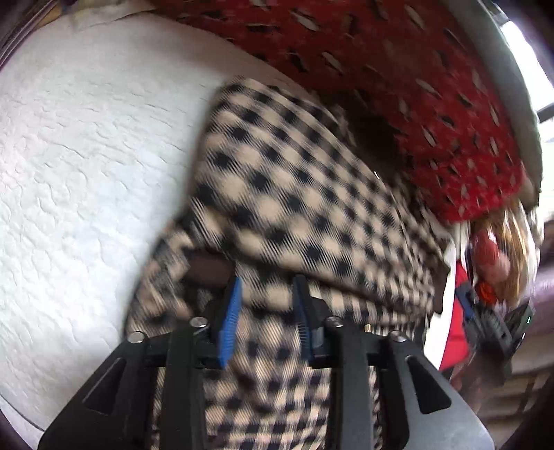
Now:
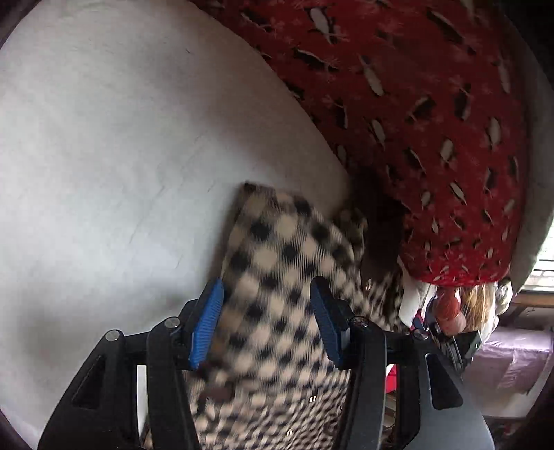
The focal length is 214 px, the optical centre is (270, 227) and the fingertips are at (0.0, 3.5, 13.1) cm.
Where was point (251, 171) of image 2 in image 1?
[222, 83]
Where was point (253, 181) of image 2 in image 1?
[225, 85]
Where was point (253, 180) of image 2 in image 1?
[225, 85]
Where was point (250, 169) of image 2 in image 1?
[220, 82]
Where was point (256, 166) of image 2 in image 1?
[225, 79]
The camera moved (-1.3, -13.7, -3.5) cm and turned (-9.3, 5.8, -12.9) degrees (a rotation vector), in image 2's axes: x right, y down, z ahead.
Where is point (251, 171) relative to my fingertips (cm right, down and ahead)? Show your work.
Match in image 1: (222, 83)
Lens distortion: too large to triangulate
Depth by eye ≈ 16.7 cm
Right of the camera = (x − centre x) × depth / focal length = (251 − 270) × 16.7 / 214 = -1.5 cm
Down from the camera = (y − centre y) × depth / focal length = (171 − 227) × 16.7 / 214 = -4.4 cm
From the fingertips = (right, down, depth) − fingertips = (-1.5, -4.4, 16.7) − (0.0, 3.5, 13.1) = (-1.5, -7.9, 3.6) cm
Would closing now pinch that exact spot? no
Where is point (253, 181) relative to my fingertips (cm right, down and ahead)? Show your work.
Match in image 1: (225, 85)
Lens distortion: too large to triangulate
Depth by eye ≈ 16.8 cm
Right of the camera = (x − centre x) × depth / focal length = (253 − 270) × 16.8 / 214 = -1.3 cm
Down from the camera = (y − centre y) × depth / focal length = (181 − 227) × 16.8 / 214 = -3.6 cm
From the fingertips = (right, down, depth) − fingertips = (-1.3, -3.6, 16.8) − (0.0, 3.5, 13.1) = (-1.3, -7.1, 3.7) cm
Would closing now pinch that exact spot? no
